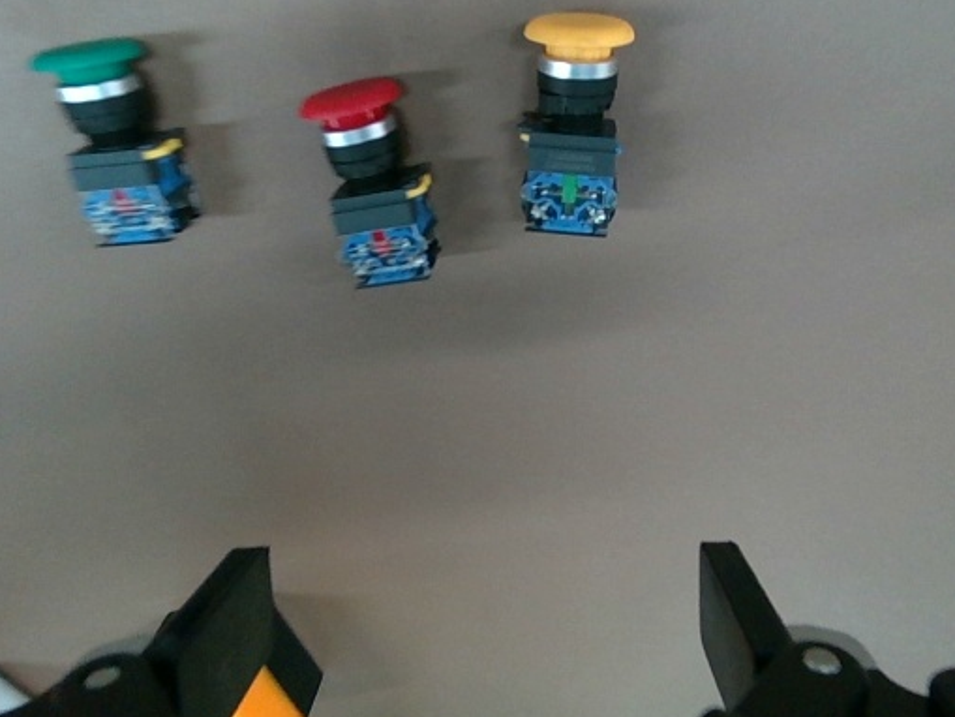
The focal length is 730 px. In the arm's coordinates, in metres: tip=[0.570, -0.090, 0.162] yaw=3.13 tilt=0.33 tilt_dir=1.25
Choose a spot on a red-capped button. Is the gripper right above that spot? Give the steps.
Red-capped button: pixel (351, 106)
Where the gripper would land: (545, 261)
Gap right in the picture ≈ -0.068 m
Gap up in the picture ≈ 0.074 m
Picture right, in the arm's axes = (cos(yaw), sin(yaw)) = (cos(3.13), sin(3.13)) = (-1.000, 0.012)
Picture up, in the arm's axes = (-sin(yaw), cos(yaw)) = (-0.012, -1.000)
Move = gap right × picture right + gap up × picture up = -0.068 × (-1.000, 0.012) + 0.074 × (-0.012, -1.000) = (0.067, -0.075) m
New position = tip + move = (0.570, -0.090) + (0.067, -0.075) = (0.637, -0.165) m
Length of the move = √(0.067² + (-0.075)²) = 0.101 m
Lined up (within 0.02 m)? 0.101 ≥ 0.02, so no
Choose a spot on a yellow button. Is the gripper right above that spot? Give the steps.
Yellow button: pixel (573, 36)
Where the gripper would land: (545, 261)
Gap right in the picture ≈ 0.013 m
Gap up in the picture ≈ 0.098 m
Picture right, in the arm's axes = (cos(yaw), sin(yaw)) = (cos(3.13), sin(3.13)) = (-1.000, 0.012)
Picture up, in the arm's axes = (-sin(yaw), cos(yaw)) = (-0.012, -1.000)
Move = gap right × picture right + gap up × picture up = 0.013 × (-1.000, 0.012) + 0.098 × (-0.012, -1.000) = (-0.014, -0.098) m
New position = tip + move = (0.570, -0.090) + (-0.014, -0.098) = (0.556, -0.188) m
Length of the move = √((-0.014)² + (-0.098)²) = 0.099 m
Lined up (within 0.02 m)? 0.099 ≥ 0.02, so no
